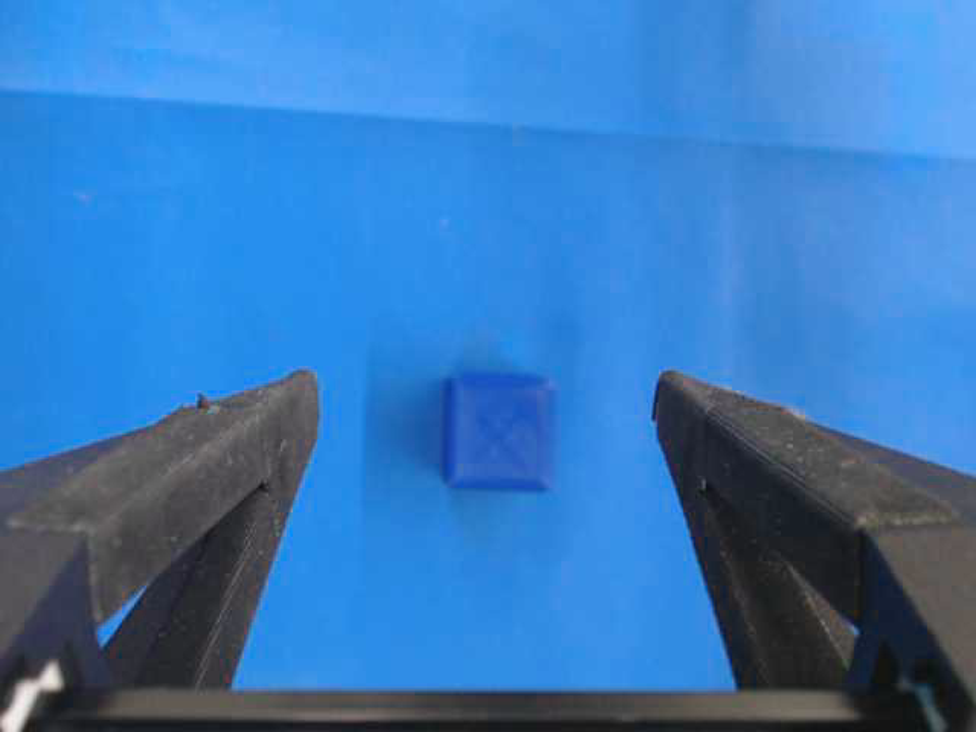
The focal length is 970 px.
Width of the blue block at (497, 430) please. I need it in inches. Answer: 1.5 inches
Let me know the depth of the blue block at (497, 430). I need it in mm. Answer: 327 millimeters
